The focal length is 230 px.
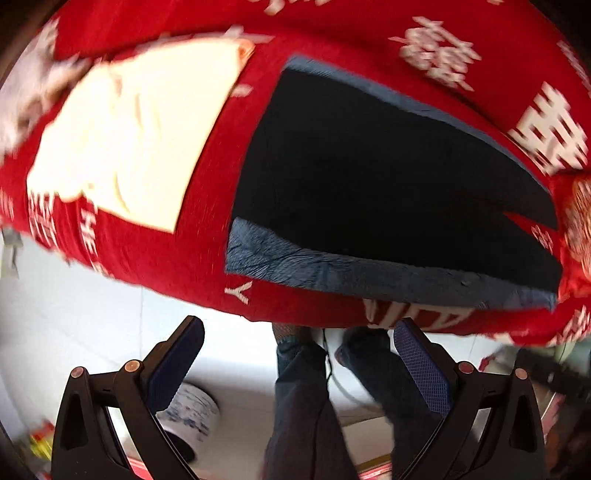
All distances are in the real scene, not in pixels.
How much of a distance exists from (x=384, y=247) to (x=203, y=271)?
0.677 ft

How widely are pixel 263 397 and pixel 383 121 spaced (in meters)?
0.861

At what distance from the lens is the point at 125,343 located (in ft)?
2.170

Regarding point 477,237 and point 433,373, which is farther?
point 477,237

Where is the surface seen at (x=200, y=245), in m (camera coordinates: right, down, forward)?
(-0.109, -0.006, 0.238)

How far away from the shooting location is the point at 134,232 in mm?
230

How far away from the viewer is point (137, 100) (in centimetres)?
21.6

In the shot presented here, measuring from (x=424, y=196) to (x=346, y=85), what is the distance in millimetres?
196

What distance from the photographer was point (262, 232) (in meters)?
0.229

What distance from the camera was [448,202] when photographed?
0.830ft

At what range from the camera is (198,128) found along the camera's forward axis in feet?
0.752

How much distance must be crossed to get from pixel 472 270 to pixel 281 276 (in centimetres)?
26.6

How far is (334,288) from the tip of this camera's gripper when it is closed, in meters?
0.119

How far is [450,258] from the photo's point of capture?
24.9 cm

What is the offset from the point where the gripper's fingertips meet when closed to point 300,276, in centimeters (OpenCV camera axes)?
(0.3, -0.8, 10.6)

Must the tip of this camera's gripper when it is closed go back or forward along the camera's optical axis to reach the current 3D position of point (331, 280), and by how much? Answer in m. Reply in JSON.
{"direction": "forward", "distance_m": 0.108}

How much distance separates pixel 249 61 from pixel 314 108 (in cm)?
14.2

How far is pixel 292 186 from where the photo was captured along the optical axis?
227mm

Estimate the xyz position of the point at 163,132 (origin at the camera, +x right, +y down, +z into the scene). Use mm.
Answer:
(-167, -147, 219)

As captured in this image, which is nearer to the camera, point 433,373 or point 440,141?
point 433,373

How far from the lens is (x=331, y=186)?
0.232 meters

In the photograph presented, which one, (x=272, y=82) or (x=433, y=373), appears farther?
(x=272, y=82)

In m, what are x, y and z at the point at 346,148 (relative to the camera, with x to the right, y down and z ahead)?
(0.056, -0.118, 0.241)

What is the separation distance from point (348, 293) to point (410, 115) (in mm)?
281

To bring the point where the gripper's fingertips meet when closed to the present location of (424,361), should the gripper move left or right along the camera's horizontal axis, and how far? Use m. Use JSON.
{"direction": "right", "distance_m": 0.052}
